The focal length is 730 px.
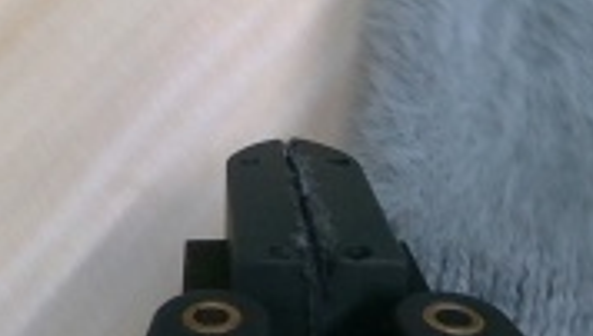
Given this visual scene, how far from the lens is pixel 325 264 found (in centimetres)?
8.1

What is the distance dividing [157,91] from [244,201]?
0.176ft

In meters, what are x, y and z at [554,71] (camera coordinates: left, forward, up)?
(-0.044, 0.129, 0.017)

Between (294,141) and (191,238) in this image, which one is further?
(191,238)

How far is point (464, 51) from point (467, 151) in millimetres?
19

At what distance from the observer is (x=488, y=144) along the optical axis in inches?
4.81

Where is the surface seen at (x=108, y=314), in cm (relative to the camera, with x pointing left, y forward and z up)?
(3.3, 12.3, -2.5)

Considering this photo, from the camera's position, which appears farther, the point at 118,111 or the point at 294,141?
the point at 118,111

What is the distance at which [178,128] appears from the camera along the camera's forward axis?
0.134 meters

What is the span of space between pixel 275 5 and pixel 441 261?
61 millimetres

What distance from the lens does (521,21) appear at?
0.134m

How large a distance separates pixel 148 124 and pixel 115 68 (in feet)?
0.045

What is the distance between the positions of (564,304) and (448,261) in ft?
0.058

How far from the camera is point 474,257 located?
113 millimetres

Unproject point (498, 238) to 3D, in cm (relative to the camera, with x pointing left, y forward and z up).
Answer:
(-3.1, 11.5, -1.1)

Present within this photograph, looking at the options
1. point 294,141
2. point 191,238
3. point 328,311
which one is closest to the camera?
point 328,311

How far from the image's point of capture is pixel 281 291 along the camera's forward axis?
0.080 meters

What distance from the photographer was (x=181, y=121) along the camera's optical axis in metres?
0.135

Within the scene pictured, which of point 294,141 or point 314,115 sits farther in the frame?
point 314,115

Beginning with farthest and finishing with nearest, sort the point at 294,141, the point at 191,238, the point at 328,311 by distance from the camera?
1. the point at 191,238
2. the point at 294,141
3. the point at 328,311

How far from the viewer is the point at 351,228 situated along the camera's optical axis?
85 mm

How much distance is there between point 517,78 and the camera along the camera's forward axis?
0.129 metres

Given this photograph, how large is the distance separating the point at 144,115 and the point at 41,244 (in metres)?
0.030
